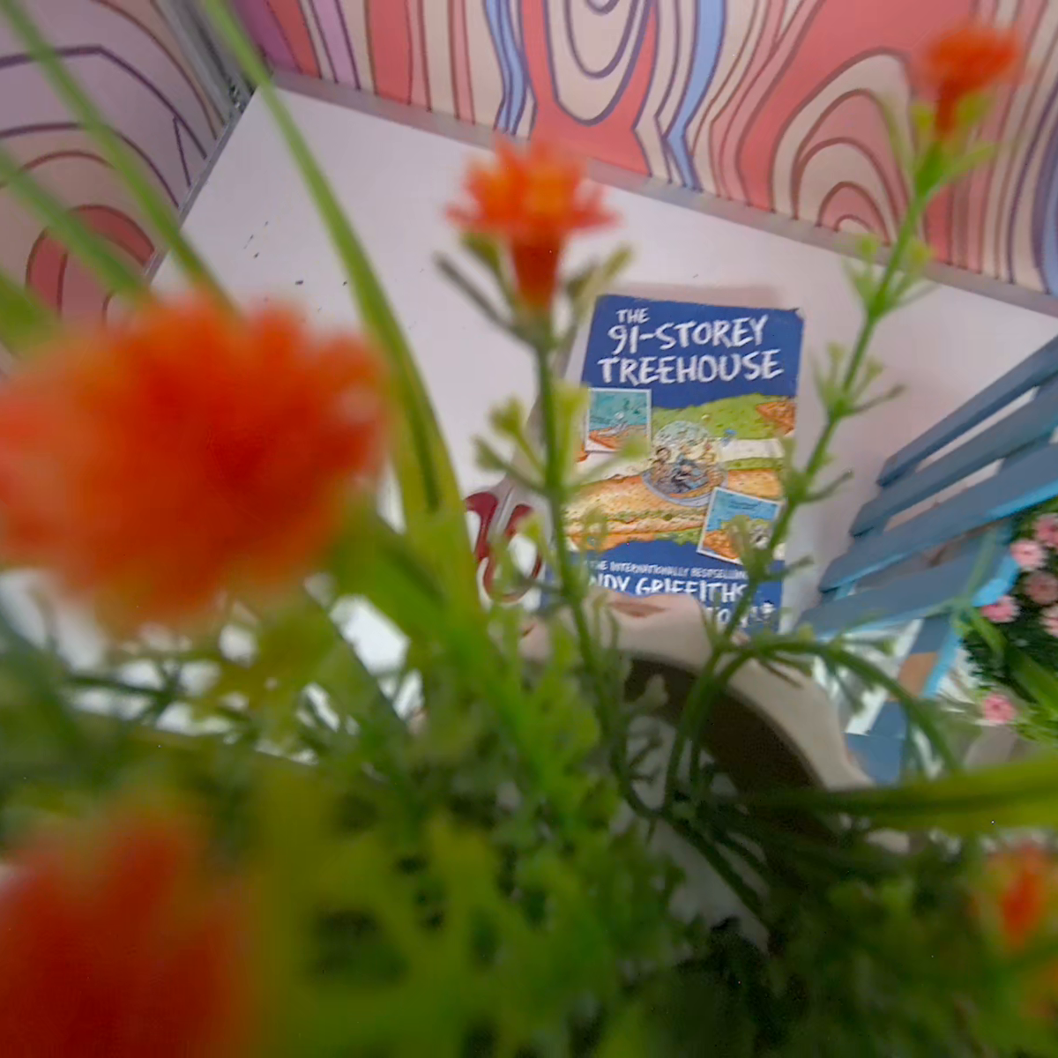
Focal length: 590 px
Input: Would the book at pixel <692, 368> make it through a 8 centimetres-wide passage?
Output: No
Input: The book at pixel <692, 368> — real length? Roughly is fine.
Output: 17 centimetres
